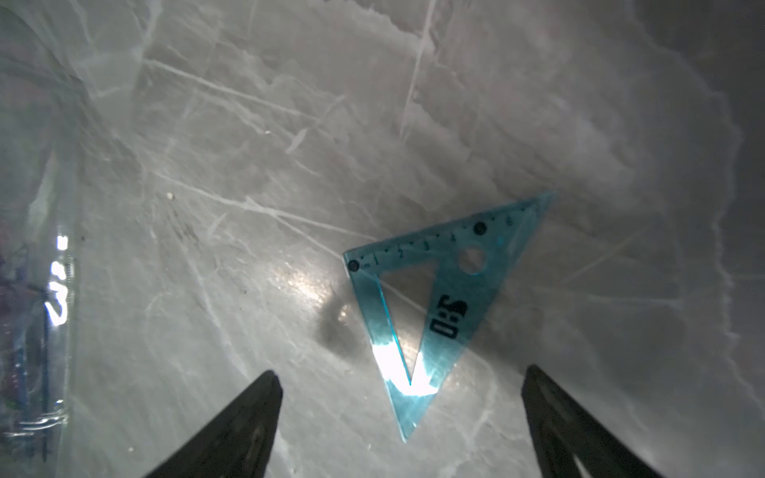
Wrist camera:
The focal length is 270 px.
1. Fingertips to the teal triangular ruler at pixel [417, 297]: how far?
Approximately 1.2 inches.
